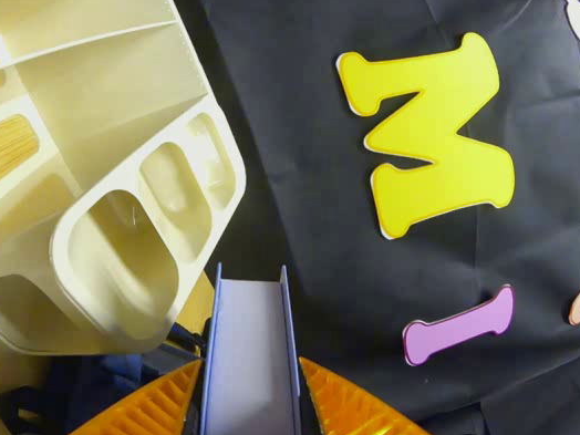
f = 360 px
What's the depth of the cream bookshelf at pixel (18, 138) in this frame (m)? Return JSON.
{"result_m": 0.253}
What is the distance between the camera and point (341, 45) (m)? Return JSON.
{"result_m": 0.466}
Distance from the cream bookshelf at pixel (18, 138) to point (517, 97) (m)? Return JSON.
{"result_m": 0.742}
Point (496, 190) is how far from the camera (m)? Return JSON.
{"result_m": 0.573}
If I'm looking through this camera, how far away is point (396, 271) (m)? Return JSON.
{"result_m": 0.617}
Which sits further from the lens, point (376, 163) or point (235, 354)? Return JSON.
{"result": "point (376, 163)"}
